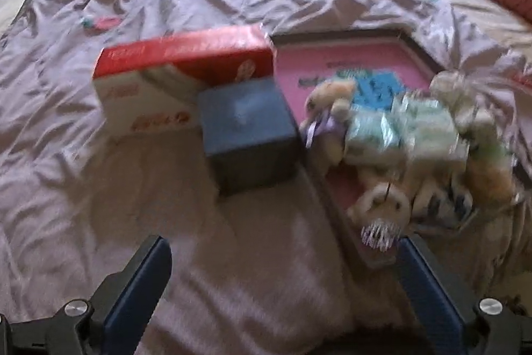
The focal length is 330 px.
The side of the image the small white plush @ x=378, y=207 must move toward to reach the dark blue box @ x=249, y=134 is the left.
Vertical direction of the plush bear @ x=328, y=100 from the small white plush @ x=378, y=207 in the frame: up
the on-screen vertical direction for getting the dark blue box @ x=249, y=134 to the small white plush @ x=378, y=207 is down
